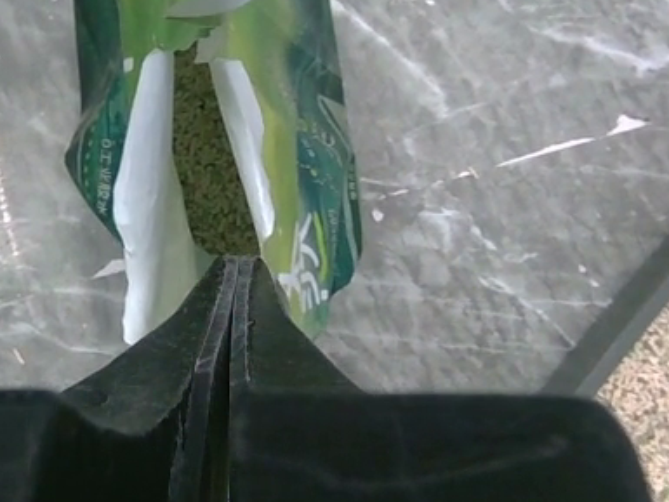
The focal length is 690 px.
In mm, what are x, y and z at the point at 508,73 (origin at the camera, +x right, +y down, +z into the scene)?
(99, -103, 397)

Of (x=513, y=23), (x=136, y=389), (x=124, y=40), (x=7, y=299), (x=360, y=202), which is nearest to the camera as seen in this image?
(x=136, y=389)

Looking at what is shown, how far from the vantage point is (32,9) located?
13.30 inches

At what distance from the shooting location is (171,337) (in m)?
0.10

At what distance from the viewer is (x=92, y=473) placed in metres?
0.04

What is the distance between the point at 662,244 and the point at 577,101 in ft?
0.31

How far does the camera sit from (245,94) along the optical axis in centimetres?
14.4

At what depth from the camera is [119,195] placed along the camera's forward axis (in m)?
0.14

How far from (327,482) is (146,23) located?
12.1 centimetres

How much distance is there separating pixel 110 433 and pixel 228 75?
0.11m

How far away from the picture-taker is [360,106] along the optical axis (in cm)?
37.6

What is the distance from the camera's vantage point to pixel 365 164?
0.38 meters

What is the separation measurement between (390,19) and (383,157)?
0.261ft

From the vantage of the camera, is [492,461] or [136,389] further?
[136,389]

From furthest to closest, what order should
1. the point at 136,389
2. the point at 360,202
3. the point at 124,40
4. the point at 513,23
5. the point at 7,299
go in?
1. the point at 513,23
2. the point at 360,202
3. the point at 7,299
4. the point at 124,40
5. the point at 136,389

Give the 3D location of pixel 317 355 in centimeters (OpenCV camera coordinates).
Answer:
(-0.3, 1.4, 9.3)

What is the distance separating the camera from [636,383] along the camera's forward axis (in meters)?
0.40

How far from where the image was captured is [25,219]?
0.33m

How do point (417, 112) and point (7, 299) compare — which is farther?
point (417, 112)

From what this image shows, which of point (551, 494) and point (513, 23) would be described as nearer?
point (551, 494)

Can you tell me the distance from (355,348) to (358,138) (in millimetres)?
113

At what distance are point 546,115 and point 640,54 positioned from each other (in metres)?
0.07

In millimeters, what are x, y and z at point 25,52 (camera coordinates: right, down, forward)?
(-162, -104, 336)
